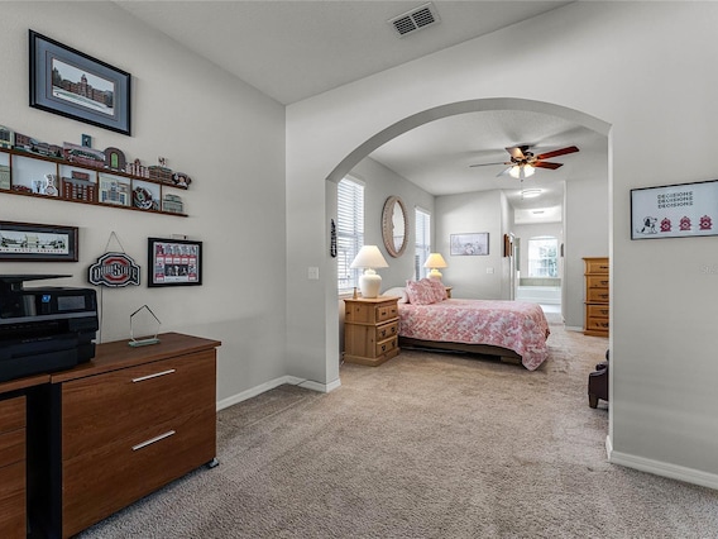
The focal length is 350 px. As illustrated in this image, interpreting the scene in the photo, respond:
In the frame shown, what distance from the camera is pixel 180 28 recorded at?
7.88 feet

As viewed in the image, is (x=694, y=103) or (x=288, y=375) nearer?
(x=694, y=103)

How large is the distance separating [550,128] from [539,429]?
3.45 m

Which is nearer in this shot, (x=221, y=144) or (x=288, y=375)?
(x=221, y=144)

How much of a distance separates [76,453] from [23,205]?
1.30 m

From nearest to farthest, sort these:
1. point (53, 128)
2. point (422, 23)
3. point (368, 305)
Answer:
point (53, 128) < point (422, 23) < point (368, 305)

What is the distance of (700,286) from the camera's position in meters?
1.97

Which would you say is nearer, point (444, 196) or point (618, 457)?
point (618, 457)

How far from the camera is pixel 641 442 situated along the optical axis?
2106 millimetres

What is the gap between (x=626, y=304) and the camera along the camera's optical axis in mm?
2146

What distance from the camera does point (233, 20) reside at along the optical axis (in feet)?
7.69

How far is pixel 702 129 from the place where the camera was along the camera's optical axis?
1.95 m

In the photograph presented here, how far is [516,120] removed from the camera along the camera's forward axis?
408 centimetres

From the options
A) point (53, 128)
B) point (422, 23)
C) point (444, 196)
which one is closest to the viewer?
point (53, 128)

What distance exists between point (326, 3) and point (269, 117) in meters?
1.33

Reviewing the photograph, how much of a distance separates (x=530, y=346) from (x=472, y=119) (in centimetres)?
266

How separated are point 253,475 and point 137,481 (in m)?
0.59

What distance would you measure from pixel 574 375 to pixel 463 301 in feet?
6.46

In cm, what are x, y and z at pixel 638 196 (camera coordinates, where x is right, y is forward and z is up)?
(159, 210, 42)

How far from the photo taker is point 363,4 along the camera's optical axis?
7.38 feet

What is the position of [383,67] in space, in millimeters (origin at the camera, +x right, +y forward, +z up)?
(197, 2944, 1683)

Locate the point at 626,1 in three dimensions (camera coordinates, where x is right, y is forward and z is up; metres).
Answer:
(1.55, 2.13, 1.56)

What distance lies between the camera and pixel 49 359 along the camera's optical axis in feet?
4.55
